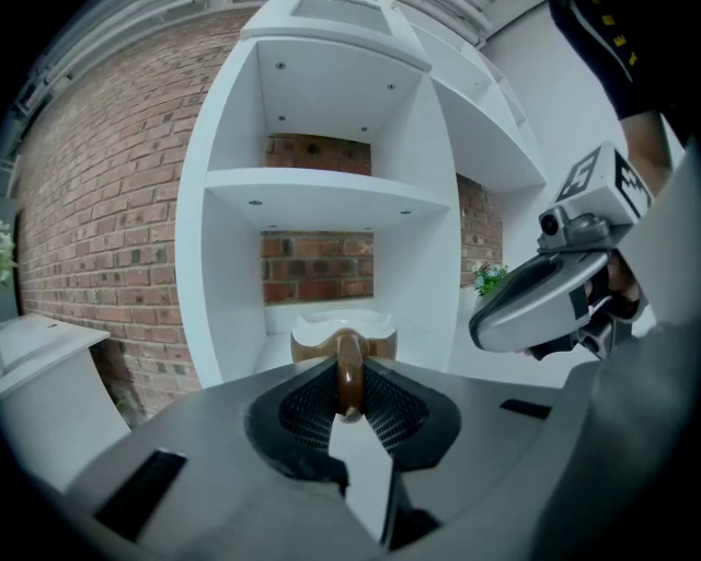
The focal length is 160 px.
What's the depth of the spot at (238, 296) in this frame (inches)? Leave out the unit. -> 7.3
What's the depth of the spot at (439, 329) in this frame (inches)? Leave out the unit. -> 7.9
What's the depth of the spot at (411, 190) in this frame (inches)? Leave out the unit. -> 6.3
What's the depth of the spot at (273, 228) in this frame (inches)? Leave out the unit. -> 11.7
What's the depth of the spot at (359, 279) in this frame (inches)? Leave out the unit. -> 18.9
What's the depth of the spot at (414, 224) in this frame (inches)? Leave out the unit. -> 9.3
